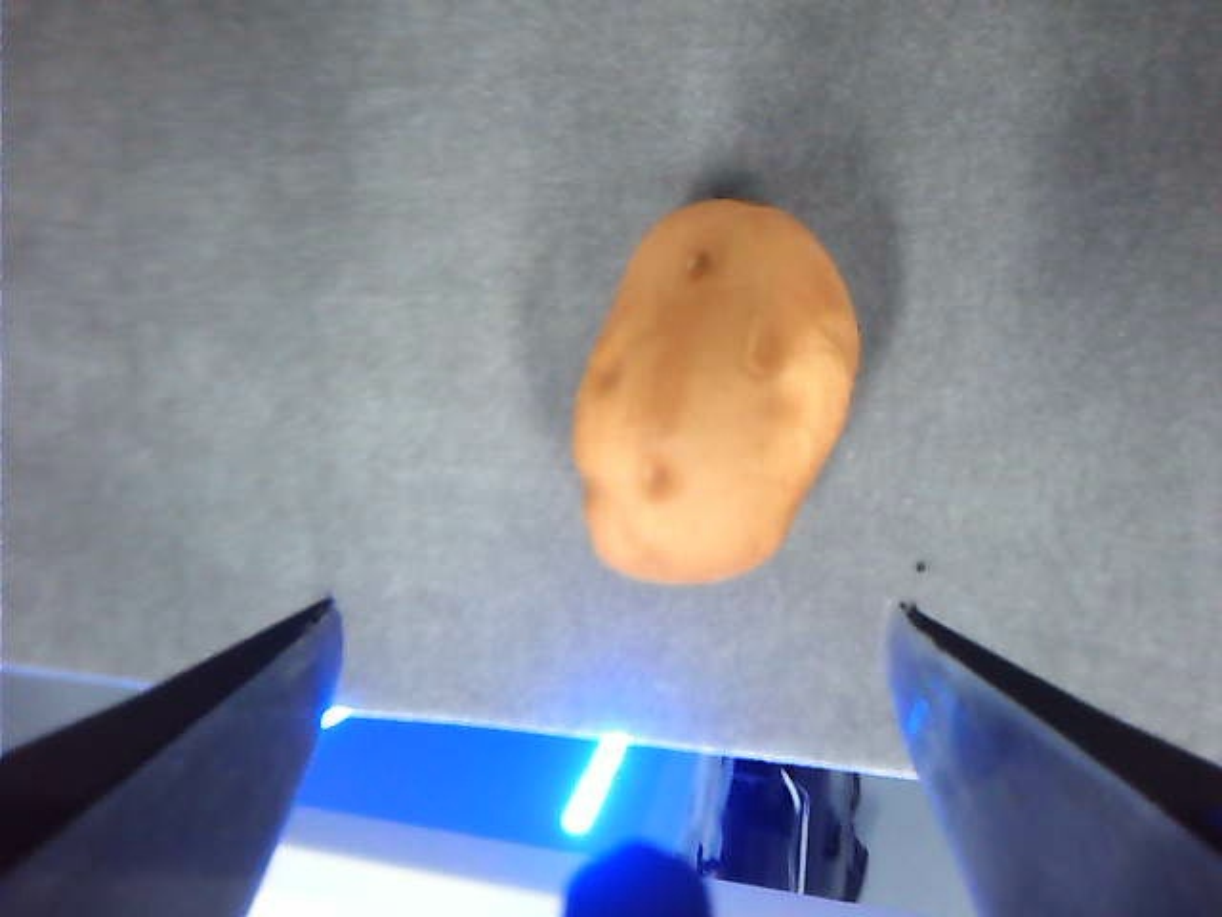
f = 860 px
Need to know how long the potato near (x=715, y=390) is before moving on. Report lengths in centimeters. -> 9.2
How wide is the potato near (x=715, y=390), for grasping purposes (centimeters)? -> 6.0
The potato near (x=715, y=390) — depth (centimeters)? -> 18.5
